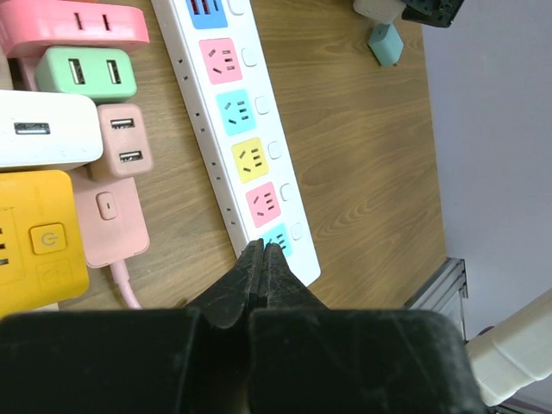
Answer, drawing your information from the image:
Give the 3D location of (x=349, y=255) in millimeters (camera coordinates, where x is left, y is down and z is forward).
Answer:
(-94, 58, 448)

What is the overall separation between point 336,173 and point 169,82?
0.754 feet

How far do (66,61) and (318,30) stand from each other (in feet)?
1.019

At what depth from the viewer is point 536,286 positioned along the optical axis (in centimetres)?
61.4

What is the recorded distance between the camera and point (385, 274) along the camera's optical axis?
1.680 ft

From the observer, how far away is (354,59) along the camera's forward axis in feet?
1.460

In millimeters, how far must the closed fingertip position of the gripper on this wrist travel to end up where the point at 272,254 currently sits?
24

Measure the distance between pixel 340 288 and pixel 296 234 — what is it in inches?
5.57

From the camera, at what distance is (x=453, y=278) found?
0.686 meters

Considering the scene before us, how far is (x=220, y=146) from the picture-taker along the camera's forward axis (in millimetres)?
273

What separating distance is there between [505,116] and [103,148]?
61.7cm

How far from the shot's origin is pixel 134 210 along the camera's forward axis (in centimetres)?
23.1

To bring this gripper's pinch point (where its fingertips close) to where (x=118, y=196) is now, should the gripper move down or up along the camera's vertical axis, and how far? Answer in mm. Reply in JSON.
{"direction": "up", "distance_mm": 27}

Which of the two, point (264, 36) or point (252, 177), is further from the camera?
point (264, 36)

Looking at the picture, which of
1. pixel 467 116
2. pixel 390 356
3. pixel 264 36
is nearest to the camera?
pixel 390 356

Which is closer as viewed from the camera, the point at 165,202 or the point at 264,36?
the point at 165,202

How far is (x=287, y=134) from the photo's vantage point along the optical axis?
365 mm

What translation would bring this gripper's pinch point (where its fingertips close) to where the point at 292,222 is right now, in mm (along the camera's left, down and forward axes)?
(-20, -5, 183)

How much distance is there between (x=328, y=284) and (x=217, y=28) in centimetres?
30.1

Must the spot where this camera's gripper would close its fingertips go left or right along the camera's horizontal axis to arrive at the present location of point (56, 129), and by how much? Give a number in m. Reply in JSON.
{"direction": "left", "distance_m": 0.094}

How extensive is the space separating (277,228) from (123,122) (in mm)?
171

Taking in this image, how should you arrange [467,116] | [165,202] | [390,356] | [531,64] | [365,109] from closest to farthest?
[390,356] < [165,202] < [365,109] < [531,64] < [467,116]

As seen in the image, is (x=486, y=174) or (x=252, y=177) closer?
(x=252, y=177)

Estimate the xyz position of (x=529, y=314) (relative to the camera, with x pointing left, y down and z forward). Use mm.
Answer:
(-246, 100, 327)

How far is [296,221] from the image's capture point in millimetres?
335

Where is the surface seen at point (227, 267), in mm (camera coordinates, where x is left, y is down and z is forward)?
(48, 52, 317)

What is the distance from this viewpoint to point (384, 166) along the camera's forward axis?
19.75 inches
